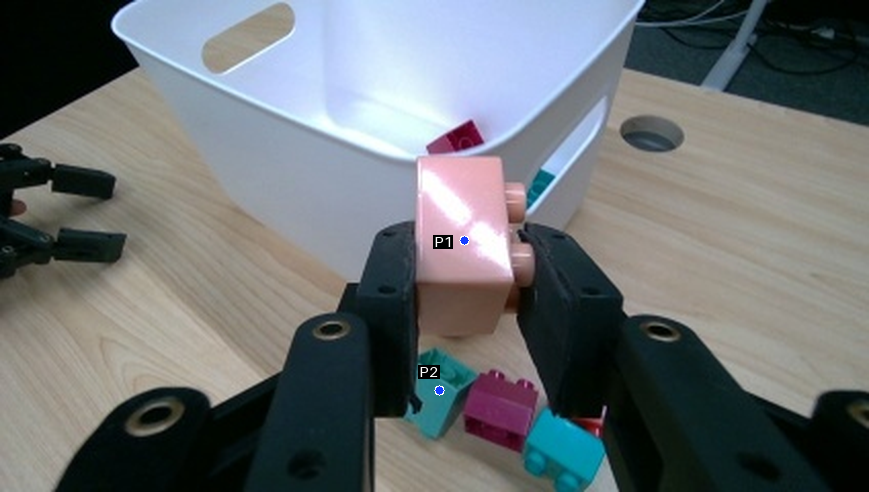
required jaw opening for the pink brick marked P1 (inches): 1.0
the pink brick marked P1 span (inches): 1.6
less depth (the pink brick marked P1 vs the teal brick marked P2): pink brick
